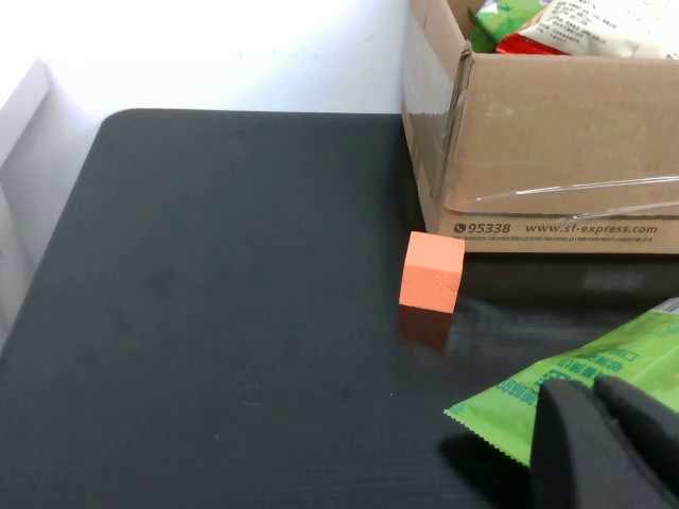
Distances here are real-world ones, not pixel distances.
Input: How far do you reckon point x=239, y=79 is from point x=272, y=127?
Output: 0.056 meters
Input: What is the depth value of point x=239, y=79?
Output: 0.604 meters
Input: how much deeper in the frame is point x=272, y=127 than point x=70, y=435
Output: 0.254 meters
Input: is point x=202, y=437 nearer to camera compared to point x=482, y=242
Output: Yes
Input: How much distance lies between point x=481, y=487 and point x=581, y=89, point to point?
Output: 0.232 meters
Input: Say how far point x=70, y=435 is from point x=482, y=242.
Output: 0.291 meters
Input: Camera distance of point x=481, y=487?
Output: 0.331 meters
